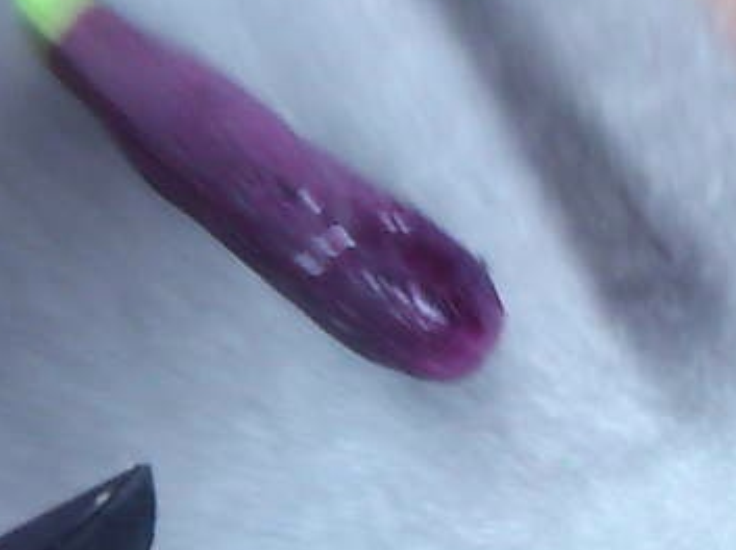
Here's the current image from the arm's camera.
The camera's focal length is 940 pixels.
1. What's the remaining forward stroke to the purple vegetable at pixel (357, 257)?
12.1 centimetres
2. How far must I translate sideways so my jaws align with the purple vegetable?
3.1 centimetres left
